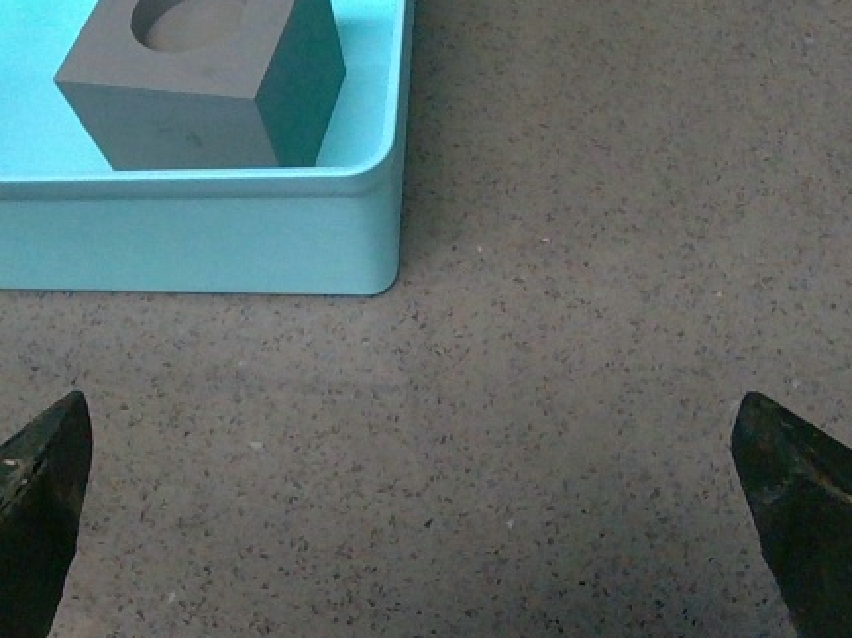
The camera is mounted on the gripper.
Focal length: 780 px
(1) Which way must the camera pan, left or right, for the round-recess cube @ 205,52 to arrive at the middle of the frame?
Solution: left
(2) After a vertical cut through the gripper's center, which piece, left or right, should I keep to get rid of the round-recess cube @ 205,52?
Solution: right
